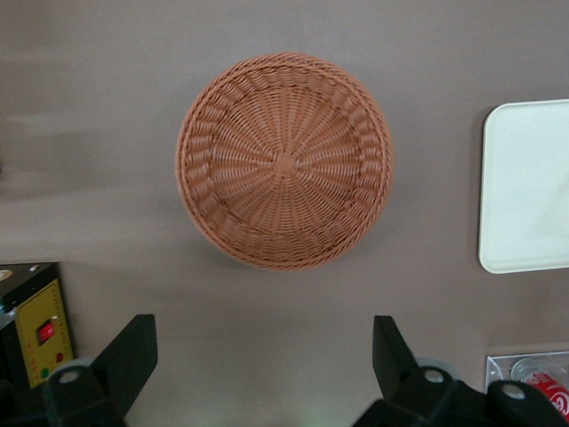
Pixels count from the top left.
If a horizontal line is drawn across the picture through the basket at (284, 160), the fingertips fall below it.
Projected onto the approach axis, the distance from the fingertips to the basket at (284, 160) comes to 39.0 cm.
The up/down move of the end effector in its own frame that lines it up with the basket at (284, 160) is 4.9 cm up.
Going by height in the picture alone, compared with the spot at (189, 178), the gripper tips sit lower.
